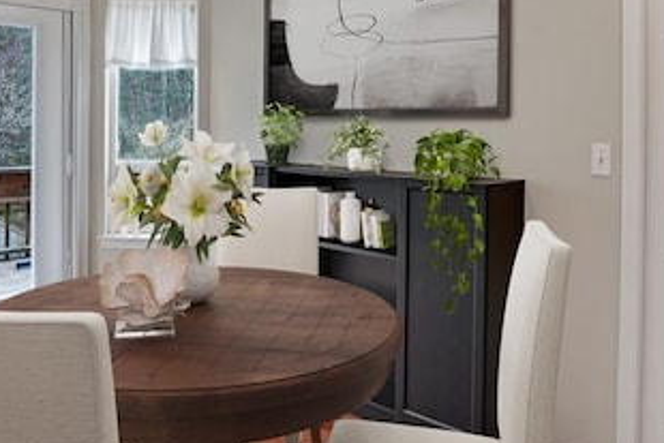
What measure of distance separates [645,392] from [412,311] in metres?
0.89

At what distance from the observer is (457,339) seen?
2823mm

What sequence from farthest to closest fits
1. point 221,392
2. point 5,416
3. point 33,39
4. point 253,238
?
point 33,39, point 253,238, point 221,392, point 5,416

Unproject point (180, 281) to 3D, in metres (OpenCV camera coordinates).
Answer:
(-0.34, 0.13, 1.55)

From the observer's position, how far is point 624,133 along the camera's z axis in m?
2.53

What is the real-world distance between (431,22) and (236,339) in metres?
2.00

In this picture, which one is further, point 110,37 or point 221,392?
point 110,37

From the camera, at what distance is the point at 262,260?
2656mm

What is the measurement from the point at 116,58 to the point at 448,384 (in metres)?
2.74

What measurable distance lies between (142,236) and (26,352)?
338cm

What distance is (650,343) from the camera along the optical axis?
2.63m

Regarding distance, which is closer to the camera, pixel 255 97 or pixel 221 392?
pixel 221 392

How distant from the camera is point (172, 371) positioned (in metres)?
1.34

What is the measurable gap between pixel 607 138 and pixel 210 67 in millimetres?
2466

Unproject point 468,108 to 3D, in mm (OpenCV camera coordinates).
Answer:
(580, -497, 2977)

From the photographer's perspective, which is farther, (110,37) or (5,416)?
(110,37)

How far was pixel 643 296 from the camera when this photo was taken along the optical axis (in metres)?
2.61

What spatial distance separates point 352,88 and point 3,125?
2.09 m

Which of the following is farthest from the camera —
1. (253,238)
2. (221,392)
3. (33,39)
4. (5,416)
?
(33,39)

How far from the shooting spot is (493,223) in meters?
2.68

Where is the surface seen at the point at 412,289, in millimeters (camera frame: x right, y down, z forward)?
(327, 275, 2957)

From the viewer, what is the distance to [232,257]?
8.79 ft

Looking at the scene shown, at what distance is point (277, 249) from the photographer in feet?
8.70
